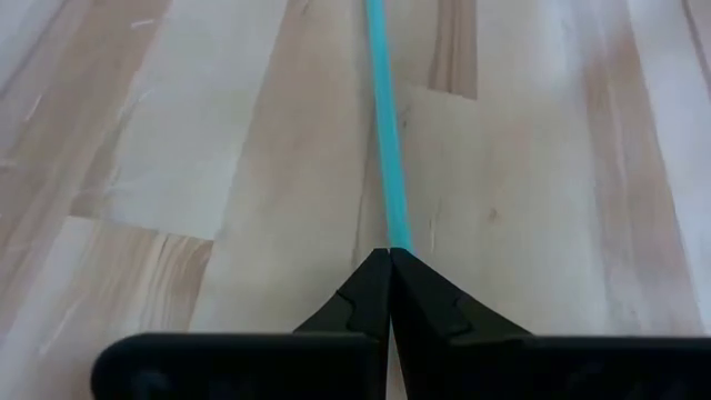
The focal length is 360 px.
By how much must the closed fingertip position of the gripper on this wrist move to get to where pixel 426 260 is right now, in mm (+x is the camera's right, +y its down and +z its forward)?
(13, 0, 12)

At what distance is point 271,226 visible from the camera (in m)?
0.118

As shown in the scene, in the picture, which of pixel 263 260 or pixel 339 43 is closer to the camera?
pixel 263 260

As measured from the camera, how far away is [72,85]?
128mm

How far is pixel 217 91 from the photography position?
13.7cm

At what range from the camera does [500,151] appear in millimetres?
148

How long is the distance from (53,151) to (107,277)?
4.8 centimetres

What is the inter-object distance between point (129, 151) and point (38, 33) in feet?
0.207

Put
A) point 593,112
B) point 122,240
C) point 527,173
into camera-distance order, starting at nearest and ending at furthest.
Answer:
point 122,240 → point 527,173 → point 593,112

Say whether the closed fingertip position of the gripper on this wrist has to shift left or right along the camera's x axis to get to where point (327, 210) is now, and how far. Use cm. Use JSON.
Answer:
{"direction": "left", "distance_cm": 2.1}

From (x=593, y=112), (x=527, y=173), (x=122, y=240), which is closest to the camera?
(x=122, y=240)

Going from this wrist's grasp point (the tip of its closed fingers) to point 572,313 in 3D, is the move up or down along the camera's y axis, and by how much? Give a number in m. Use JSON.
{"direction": "down", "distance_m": 0.020}

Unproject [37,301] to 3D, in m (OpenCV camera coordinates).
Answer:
(-0.090, 0.028, 0.100)

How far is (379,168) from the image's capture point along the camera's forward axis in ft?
0.433

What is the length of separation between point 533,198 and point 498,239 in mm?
26

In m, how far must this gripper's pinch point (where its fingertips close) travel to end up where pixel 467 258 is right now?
0.033

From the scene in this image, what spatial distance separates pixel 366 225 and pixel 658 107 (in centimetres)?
16.5

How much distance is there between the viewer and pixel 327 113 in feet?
0.456

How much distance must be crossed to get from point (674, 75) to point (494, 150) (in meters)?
0.127

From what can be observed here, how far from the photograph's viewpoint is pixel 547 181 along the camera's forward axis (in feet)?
0.480

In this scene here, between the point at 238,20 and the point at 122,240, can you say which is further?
the point at 238,20

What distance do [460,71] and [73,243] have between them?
6.24 inches

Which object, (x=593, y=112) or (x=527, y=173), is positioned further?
(x=593, y=112)

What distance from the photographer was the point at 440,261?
0.404 ft

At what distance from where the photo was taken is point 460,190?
0.135 meters

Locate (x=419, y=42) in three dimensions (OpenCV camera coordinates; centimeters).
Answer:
(2.8, -7.3, 16.2)

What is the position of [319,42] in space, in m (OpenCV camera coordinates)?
(-0.017, -0.069, 0.154)
